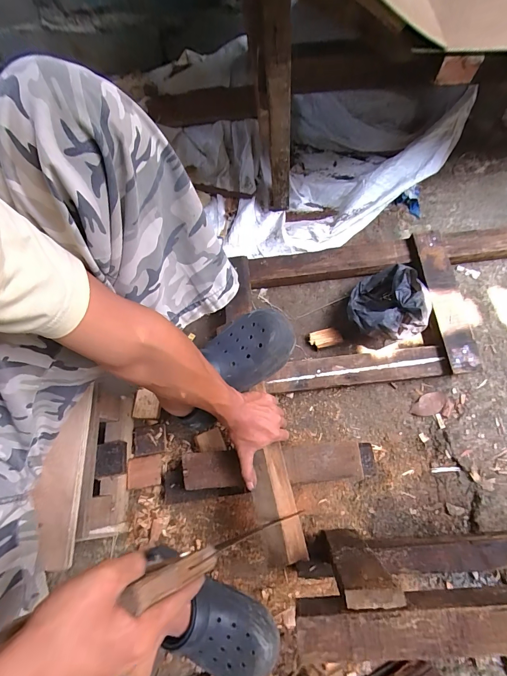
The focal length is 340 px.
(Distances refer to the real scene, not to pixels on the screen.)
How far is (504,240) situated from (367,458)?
0.58 meters

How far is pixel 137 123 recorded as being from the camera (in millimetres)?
274

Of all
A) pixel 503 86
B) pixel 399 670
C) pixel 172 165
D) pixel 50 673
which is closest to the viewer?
pixel 50 673

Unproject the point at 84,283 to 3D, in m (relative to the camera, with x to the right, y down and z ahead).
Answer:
(-0.142, -0.046, 0.284)

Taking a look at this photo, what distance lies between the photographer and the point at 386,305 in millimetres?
679

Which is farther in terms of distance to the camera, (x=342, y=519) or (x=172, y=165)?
(x=342, y=519)

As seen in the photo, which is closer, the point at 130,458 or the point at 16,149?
the point at 16,149

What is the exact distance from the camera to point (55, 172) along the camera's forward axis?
236 millimetres

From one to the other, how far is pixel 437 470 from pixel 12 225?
775 mm

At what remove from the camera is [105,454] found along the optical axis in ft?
2.16

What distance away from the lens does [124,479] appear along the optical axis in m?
0.68

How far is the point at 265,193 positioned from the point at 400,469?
0.73m

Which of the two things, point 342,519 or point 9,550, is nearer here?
point 9,550

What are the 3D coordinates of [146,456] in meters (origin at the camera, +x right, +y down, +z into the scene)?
(-0.223, 0.245, 0.703)

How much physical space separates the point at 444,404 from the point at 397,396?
0.307 feet

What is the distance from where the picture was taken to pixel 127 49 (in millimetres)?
959

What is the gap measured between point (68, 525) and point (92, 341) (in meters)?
0.31

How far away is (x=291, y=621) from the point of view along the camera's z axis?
23.54 inches

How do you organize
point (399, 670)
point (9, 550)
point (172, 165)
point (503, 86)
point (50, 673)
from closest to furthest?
point (50, 673) → point (172, 165) → point (9, 550) → point (399, 670) → point (503, 86)

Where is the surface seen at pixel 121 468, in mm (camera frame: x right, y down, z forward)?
(-254, 251, 651)

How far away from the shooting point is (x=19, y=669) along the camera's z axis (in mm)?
203

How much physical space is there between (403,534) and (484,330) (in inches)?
18.26

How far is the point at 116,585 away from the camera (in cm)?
24.1
